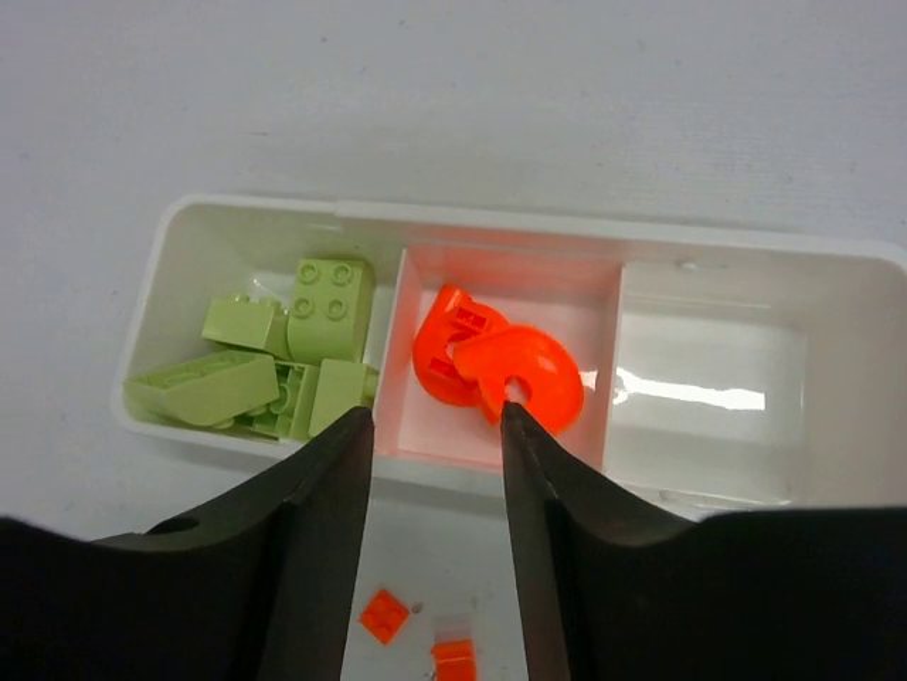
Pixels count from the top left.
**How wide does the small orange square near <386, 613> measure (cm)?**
Approx. 1.5 centimetres

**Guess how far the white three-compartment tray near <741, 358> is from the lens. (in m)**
Approx. 0.233 metres

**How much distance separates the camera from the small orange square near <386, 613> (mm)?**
Approx. 235 millimetres

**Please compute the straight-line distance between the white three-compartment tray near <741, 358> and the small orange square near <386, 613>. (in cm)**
Approx. 18.4 centimetres

